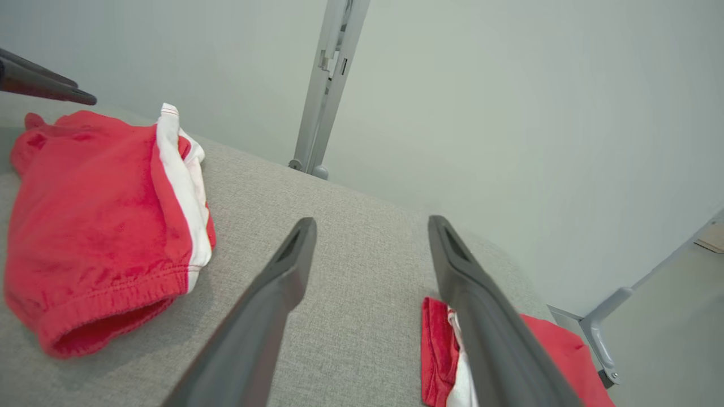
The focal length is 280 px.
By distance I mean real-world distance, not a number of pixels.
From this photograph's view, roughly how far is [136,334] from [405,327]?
0.658 ft

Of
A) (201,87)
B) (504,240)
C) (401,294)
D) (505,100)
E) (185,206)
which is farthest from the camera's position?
(504,240)

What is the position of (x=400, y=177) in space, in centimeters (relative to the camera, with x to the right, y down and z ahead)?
(10.0, -6.1, 70.9)

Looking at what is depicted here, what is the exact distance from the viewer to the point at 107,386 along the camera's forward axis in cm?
15.0

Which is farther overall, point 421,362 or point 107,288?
point 421,362

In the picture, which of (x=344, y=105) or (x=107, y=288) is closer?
(x=107, y=288)

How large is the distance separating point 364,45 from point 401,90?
119mm

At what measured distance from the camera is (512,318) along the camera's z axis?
0.212 ft

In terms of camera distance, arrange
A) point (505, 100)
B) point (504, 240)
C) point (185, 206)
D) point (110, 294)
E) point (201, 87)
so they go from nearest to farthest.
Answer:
point (110, 294), point (185, 206), point (505, 100), point (201, 87), point (504, 240)

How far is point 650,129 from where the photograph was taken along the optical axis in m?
0.566

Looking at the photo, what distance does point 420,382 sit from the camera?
214mm

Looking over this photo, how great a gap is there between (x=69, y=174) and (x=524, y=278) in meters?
0.525

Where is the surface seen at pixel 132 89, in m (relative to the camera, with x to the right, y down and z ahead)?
(-0.571, -0.281, 0.680)

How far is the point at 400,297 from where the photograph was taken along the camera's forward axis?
27.6 cm

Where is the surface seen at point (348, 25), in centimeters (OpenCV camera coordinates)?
(-2.6, -35.8, 56.2)

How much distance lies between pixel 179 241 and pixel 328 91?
0.531 m

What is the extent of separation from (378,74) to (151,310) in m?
0.571

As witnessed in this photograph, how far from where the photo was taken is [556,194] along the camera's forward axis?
2.192ft

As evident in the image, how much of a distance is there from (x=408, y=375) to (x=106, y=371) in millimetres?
198

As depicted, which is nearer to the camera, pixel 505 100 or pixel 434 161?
pixel 505 100

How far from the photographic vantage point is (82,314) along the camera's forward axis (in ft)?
0.445

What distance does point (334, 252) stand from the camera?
0.294 m

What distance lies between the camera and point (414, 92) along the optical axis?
23.91 inches
